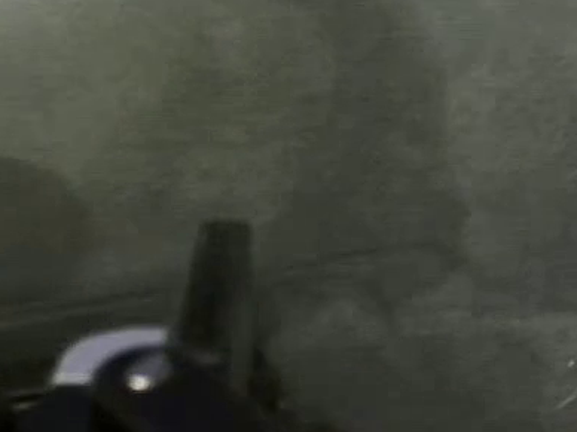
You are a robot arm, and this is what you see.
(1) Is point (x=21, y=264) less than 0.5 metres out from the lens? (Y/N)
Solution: Y
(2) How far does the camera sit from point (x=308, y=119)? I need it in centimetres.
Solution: ~35 centimetres
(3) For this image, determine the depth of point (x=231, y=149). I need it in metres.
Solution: ~0.35 metres
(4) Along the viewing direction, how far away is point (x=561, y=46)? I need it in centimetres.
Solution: ~34 centimetres
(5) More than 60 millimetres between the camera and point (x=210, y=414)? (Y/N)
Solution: Y
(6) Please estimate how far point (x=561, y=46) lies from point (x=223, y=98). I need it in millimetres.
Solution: ~108 millimetres
